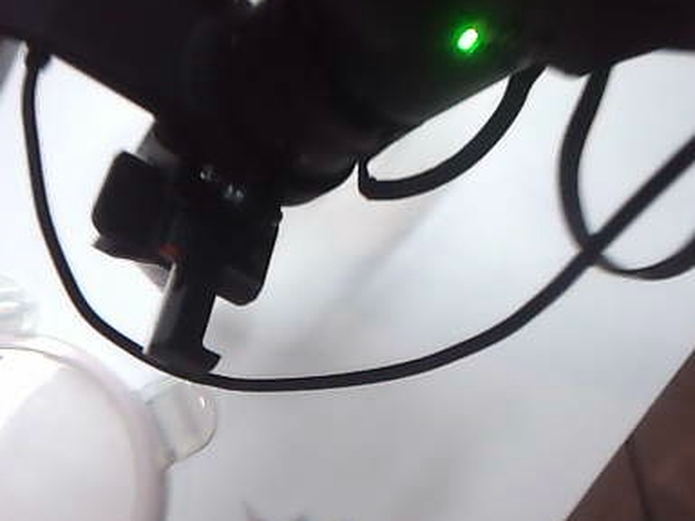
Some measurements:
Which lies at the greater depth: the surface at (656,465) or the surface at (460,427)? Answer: The surface at (656,465).
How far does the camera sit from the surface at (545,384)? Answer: 41.4 cm.
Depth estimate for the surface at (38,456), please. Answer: 39.9 cm.
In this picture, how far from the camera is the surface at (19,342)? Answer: 41.8 cm.
